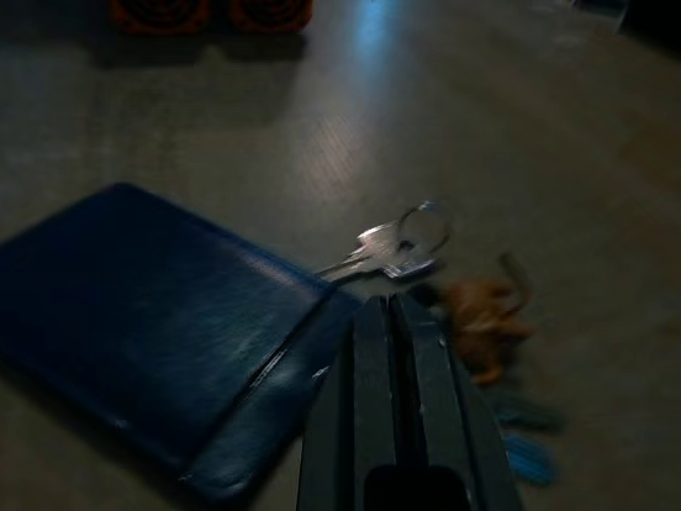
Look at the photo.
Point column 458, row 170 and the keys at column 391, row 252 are 0.078 m apart.
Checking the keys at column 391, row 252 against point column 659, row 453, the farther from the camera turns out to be the keys at column 391, row 252.
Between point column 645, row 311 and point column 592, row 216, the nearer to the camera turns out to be point column 645, row 311.
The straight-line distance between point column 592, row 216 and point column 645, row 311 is 0.060 m.
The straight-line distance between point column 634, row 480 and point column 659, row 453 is 0.015 m.
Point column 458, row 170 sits 0.237 m from the camera.
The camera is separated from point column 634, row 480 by 0.133 m.
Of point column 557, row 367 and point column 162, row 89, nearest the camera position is point column 557, row 367.
